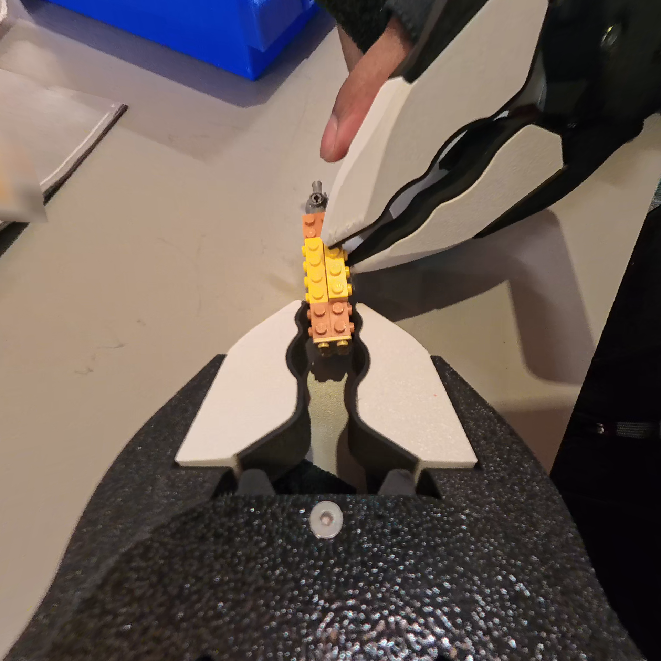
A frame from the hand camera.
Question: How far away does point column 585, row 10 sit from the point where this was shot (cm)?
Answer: Point column 585, row 10 sits about 8.1 centimeters away.

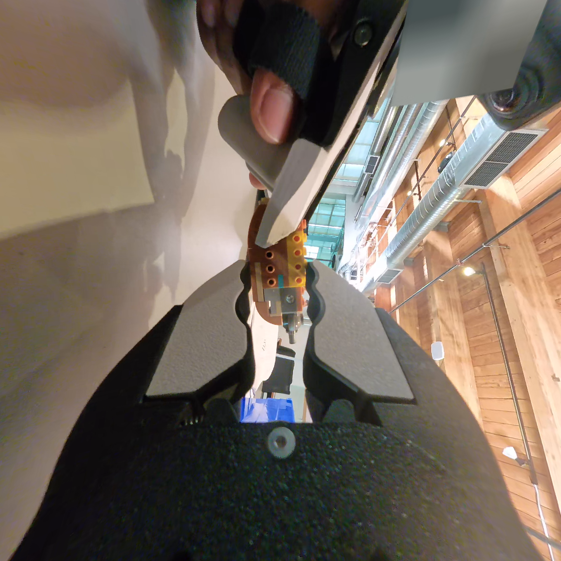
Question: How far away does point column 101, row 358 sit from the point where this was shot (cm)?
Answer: Point column 101, row 358 sits about 10.6 centimeters away.

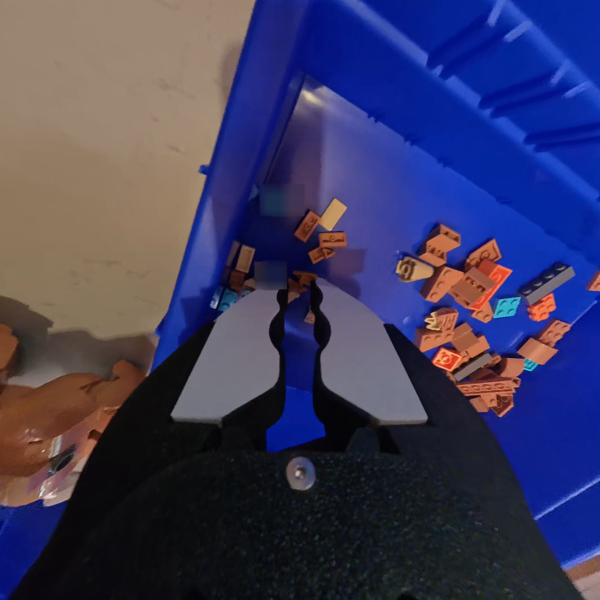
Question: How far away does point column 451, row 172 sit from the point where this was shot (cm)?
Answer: Point column 451, row 172 sits about 14.2 centimeters away.

